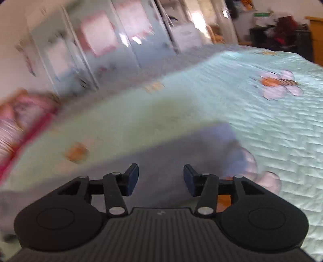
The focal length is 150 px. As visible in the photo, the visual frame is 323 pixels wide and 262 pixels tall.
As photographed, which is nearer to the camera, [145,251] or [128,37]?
[145,251]

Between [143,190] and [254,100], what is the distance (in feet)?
0.884

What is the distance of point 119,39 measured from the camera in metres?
1.712

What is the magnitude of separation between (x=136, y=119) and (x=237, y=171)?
0.955 feet

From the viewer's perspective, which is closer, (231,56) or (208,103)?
(208,103)

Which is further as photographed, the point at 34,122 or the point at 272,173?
the point at 34,122

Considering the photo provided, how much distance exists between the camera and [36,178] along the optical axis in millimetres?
343

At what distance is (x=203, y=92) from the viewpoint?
37.7cm

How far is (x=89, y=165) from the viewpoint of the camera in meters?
0.295

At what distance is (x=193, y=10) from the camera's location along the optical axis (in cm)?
208.3

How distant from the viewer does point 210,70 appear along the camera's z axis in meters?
0.515

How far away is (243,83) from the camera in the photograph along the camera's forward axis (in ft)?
1.131

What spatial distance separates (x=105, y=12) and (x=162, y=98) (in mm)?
1982

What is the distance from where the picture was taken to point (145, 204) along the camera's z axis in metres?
0.172

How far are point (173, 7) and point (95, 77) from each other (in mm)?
1652

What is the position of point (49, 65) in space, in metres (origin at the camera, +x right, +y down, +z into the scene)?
(-1.746, -1.013, 1.680)

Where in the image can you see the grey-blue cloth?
(165,145)

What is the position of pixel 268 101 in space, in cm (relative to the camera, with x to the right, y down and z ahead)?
(21.3, -6.1, 24.6)
